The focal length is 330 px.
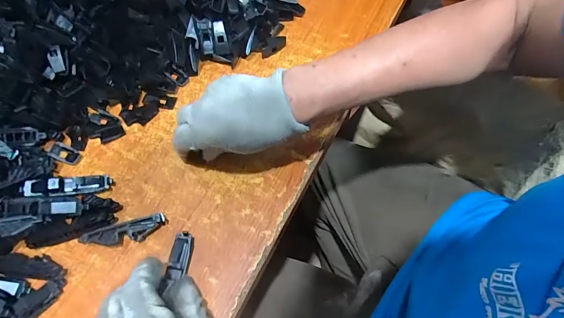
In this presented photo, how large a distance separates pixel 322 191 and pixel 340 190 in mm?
48

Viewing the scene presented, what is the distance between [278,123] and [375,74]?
0.325 feet

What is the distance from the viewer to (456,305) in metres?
0.276

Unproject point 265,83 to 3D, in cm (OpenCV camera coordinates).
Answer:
(-1.5, -7.0, 30.3)

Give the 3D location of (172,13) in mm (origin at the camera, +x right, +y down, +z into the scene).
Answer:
(-138, -183, 415)

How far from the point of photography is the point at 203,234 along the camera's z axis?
0.331 m

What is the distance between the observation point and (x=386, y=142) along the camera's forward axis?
22.57 inches

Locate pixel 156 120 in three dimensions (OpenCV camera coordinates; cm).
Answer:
(-15.4, -4.7, 40.2)

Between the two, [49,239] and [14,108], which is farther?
[14,108]

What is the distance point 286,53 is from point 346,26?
0.335 ft

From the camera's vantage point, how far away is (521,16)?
0.900 ft

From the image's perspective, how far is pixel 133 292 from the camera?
9.54 inches

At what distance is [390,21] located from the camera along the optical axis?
47.7cm

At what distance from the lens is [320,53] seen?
44.7cm

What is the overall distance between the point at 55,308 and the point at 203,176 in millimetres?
181

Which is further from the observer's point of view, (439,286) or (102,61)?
(102,61)

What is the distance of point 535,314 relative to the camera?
212 mm

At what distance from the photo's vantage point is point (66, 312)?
11.92 inches

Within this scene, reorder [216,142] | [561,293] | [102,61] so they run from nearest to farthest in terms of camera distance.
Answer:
[561,293] < [216,142] < [102,61]

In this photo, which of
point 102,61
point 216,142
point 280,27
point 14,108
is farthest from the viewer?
point 280,27

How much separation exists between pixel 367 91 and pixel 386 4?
0.268m

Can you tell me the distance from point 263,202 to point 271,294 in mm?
129

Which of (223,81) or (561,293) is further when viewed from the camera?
(223,81)
